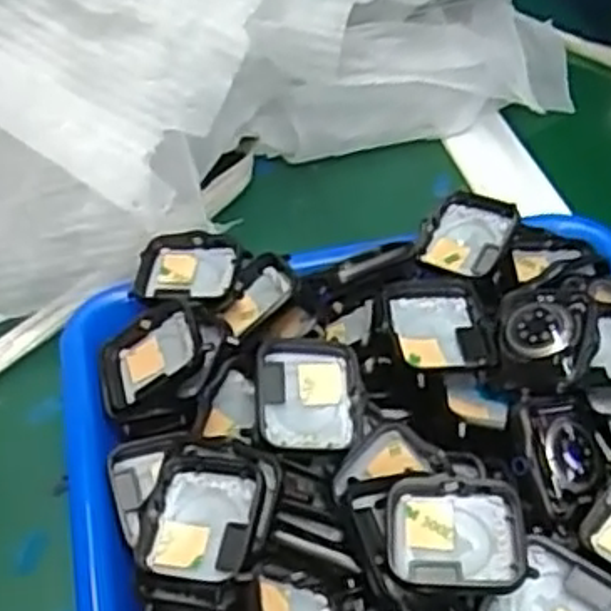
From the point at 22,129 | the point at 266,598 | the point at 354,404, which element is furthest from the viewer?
the point at 22,129

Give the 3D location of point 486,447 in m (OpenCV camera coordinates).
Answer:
(0.063, 0.049, 0.331)

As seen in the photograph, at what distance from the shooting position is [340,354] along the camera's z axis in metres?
0.346

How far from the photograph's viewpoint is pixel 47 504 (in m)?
0.373

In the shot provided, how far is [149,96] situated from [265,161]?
123 millimetres

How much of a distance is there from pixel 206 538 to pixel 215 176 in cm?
21.2

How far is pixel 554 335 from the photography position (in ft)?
1.115

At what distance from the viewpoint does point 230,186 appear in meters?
0.466

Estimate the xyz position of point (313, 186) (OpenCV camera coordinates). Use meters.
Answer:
(0.004, -0.064, 0.499)

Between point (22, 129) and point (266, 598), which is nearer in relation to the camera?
point (266, 598)

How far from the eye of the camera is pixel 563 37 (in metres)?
0.557

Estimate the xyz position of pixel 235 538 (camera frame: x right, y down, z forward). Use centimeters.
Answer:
(-2.3, 7.5, 30.8)

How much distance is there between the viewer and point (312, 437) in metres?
0.332

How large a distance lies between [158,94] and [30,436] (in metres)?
0.151

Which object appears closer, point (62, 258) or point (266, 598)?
point (266, 598)

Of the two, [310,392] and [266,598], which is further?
[310,392]

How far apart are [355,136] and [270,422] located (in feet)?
0.692

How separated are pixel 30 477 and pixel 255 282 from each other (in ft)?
0.398

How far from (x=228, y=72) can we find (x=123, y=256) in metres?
0.092

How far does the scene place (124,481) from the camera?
349mm

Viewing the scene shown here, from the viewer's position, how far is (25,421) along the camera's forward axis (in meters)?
0.394

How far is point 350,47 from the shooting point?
1.493 ft

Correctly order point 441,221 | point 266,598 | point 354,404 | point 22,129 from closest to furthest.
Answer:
point 266,598
point 354,404
point 22,129
point 441,221
